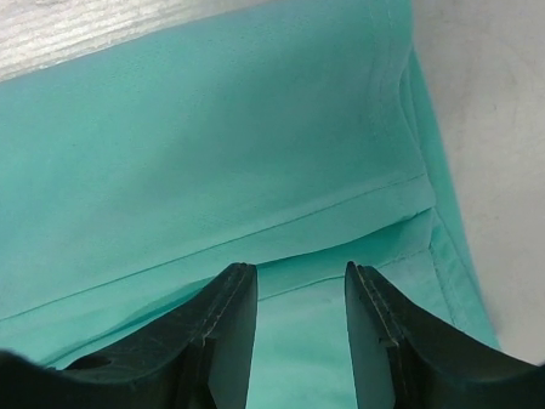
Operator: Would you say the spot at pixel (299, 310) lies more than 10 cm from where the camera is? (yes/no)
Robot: Yes
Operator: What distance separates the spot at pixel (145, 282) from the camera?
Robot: 21.1 cm
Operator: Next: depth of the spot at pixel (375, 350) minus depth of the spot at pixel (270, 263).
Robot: -11.9 cm
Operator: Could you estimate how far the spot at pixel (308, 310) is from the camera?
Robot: 22.7 cm
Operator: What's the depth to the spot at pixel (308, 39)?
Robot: 17.9 cm
